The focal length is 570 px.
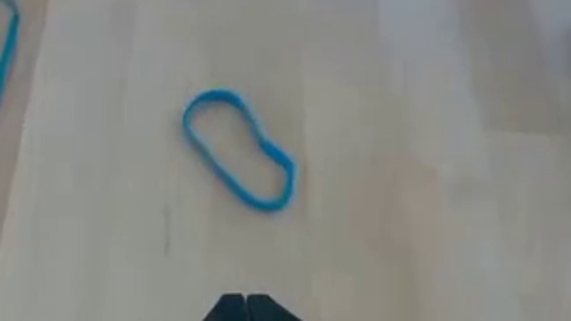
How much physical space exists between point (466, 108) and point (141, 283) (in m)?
0.19

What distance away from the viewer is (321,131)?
0.29 meters

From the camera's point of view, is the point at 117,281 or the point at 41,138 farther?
the point at 41,138

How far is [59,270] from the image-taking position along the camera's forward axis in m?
0.23

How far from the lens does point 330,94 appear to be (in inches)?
12.20

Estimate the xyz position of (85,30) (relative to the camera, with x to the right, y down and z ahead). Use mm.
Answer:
(-109, -70, 305)

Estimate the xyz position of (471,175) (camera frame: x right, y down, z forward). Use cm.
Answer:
(8.9, 0.9, 29.7)

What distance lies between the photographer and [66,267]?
0.23 m

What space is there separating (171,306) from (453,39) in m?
0.22

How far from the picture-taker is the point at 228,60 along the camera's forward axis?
31.0 centimetres

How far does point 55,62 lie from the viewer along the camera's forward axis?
0.29 meters

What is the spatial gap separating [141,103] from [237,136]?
0.168 ft

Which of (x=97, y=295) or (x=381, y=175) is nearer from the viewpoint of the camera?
(x=97, y=295)

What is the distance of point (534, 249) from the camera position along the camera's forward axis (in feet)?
0.92

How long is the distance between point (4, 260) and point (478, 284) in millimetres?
209

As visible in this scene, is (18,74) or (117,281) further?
(18,74)

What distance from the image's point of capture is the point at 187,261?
245mm
